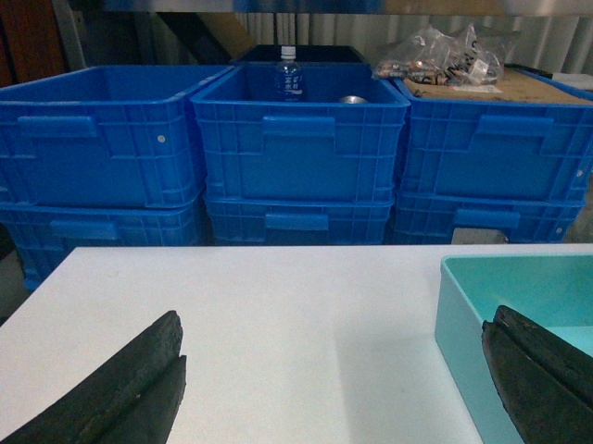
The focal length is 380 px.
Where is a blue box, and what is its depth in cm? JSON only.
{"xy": [320, 148], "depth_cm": 55.8}
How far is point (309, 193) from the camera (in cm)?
60.1
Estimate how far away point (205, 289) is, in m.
0.498
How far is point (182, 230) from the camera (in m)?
0.587
